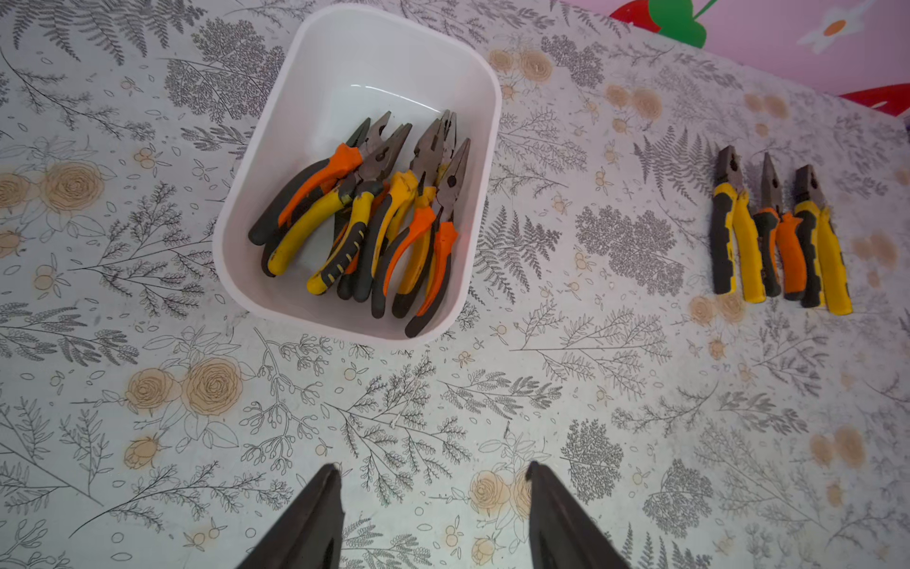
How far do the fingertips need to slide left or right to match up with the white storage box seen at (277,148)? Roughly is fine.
left: 0.13 meters

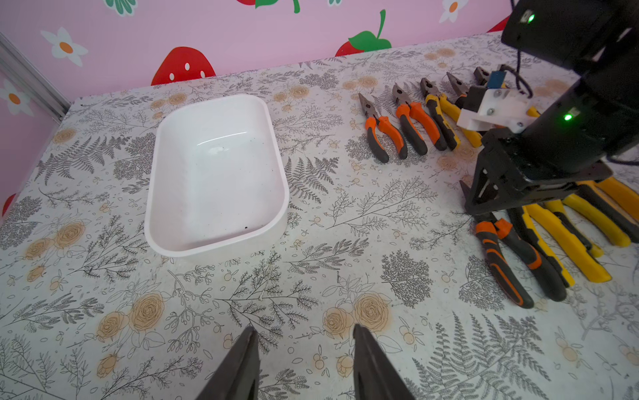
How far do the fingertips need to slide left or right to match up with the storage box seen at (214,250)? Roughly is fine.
left: 0.10 meters

